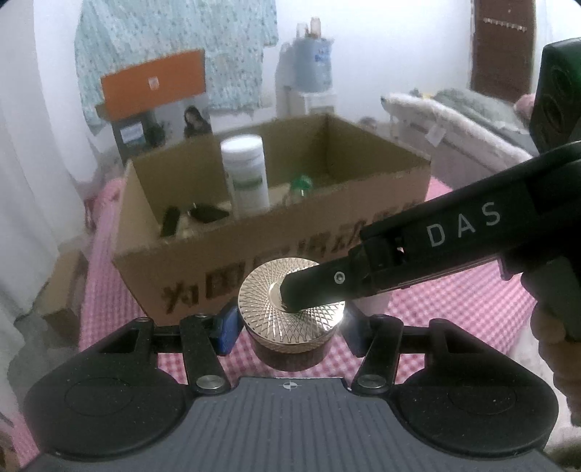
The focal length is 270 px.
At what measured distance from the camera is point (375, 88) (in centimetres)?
189.8

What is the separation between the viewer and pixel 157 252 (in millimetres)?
166

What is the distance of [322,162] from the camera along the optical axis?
1.429 feet

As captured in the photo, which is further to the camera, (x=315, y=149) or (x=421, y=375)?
(x=315, y=149)

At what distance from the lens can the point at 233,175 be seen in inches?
12.08

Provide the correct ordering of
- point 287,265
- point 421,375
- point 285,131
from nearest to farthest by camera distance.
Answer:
1. point 421,375
2. point 287,265
3. point 285,131

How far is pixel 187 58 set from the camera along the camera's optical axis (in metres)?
0.848

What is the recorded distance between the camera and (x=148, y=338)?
0.080 metres

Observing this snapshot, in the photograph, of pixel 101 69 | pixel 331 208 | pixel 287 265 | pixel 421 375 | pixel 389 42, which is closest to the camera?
pixel 421 375

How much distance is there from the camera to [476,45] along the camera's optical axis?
5.931 ft

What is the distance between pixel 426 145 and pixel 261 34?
4.523 feet

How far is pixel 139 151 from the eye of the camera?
0.972 m

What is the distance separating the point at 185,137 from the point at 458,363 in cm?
121.5

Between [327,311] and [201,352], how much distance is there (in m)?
0.063

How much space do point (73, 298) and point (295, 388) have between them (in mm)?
902

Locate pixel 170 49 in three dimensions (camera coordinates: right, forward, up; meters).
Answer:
(-0.733, 1.221, 1.145)

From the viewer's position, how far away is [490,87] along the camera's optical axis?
1928 mm

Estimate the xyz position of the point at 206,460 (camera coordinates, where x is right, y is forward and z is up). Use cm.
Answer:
(-1.6, 3.6, -4.1)

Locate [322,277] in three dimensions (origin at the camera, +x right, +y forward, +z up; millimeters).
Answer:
(11, 102, -14)

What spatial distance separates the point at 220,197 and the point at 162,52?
1.500m

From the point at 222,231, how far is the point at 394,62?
234.6 cm

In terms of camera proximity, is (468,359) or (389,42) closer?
(468,359)

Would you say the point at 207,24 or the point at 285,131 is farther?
the point at 207,24
